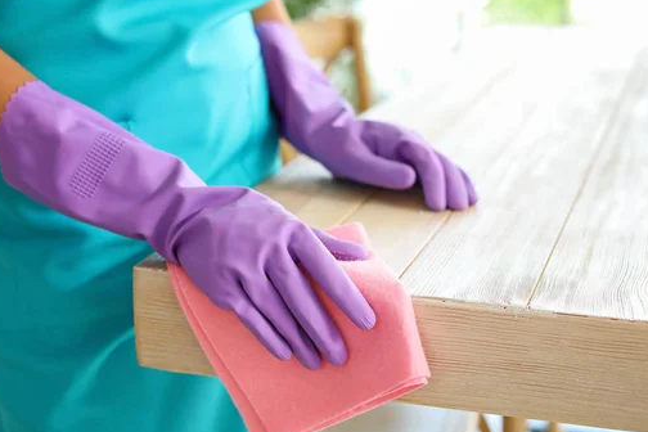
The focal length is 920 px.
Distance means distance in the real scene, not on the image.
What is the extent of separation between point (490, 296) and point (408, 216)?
229mm

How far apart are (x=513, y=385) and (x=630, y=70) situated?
1057 millimetres

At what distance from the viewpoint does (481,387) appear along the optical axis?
2.33 feet

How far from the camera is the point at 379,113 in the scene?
1.35m

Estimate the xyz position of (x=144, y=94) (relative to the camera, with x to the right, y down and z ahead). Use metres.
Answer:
(-0.18, -0.12, 0.92)

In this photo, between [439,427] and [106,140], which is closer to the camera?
[106,140]

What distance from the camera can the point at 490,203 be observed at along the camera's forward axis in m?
0.97

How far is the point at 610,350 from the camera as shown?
68 cm

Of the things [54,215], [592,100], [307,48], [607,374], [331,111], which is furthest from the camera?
[307,48]

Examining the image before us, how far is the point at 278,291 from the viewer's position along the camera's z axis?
0.70 meters

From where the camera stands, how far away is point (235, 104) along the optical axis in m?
1.03

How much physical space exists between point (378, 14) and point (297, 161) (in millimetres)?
2680

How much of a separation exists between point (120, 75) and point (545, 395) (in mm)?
510

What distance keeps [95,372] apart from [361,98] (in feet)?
4.36

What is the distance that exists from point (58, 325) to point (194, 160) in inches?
8.7

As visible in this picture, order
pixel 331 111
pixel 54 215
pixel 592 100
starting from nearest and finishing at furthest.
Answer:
pixel 54 215, pixel 331 111, pixel 592 100

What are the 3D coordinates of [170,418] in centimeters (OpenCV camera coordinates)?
(-17, 22, 98)

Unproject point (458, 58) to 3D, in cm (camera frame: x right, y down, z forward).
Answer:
(25, -30, 174)

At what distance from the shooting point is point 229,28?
3.36ft

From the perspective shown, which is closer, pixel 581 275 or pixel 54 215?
pixel 581 275

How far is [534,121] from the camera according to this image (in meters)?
1.29

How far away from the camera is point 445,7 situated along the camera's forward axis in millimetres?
3692

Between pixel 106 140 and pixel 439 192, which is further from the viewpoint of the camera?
pixel 439 192
